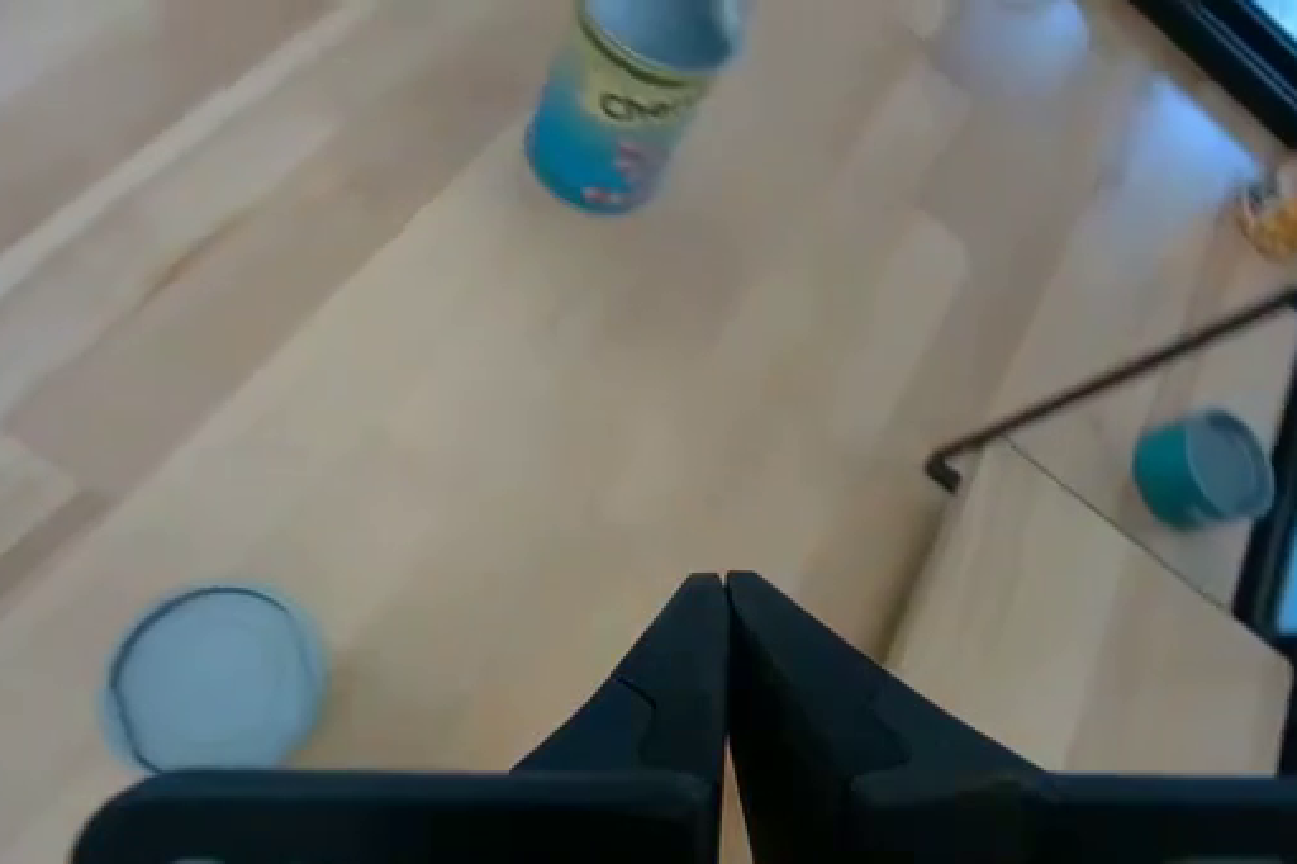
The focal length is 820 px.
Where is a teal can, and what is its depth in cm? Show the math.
Pixel: (1202, 470)
Edges: (1183, 415), (1219, 523)
Apparent size = √((1219 - 1183)² + (523 - 415)²) = 114 px
True size ≈ 6.2 cm
Depth = focal length · true size / apparent size = 820 · 6.2 / 114 = 44.6 cm
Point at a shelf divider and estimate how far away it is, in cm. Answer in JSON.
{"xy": [1113, 383], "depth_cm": 32.0}
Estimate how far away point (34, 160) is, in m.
0.311
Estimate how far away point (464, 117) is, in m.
0.381
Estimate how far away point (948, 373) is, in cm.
43.9
